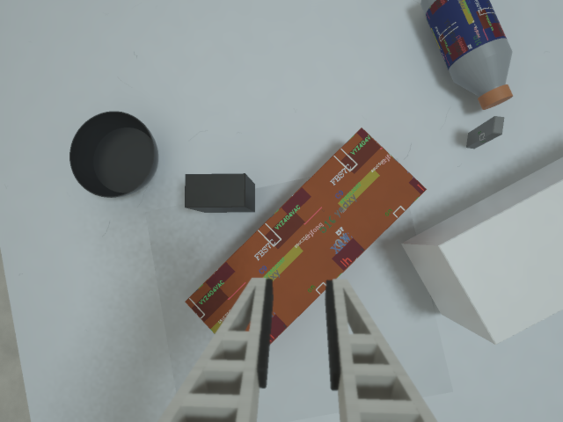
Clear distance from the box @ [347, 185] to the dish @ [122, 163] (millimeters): 130
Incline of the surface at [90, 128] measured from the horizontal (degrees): 79
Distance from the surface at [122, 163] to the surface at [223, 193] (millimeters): 160
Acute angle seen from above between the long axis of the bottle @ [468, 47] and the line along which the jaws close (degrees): 69
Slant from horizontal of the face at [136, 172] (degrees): 0
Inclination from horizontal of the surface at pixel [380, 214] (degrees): 0
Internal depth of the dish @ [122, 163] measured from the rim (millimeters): 31
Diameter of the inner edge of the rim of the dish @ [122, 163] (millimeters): 96
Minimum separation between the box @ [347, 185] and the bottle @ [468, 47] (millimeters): 117
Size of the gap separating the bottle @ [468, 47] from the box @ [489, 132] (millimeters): 19
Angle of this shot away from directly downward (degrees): 6
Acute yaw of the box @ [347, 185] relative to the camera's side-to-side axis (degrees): 45
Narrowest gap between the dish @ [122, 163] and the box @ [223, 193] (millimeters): 52
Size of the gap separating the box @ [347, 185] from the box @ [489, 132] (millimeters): 87
